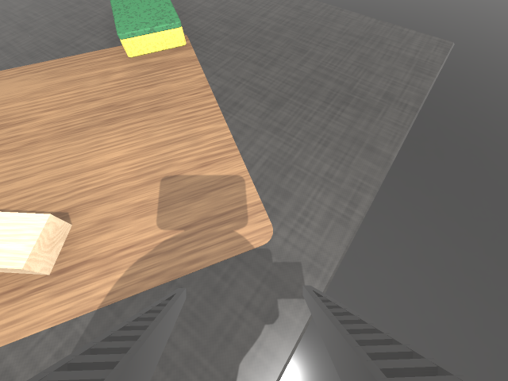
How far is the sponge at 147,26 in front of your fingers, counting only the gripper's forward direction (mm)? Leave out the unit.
158
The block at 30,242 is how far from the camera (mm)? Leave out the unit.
151
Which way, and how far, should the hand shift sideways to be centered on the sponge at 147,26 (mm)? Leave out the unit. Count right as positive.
-112
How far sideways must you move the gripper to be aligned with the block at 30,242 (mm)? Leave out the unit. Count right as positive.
-140
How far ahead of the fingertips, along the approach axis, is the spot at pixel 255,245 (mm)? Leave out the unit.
54
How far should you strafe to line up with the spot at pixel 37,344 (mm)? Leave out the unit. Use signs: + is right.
-129
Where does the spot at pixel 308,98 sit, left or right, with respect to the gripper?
right
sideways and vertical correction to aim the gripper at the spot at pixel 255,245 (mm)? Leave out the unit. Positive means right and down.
+8, -10
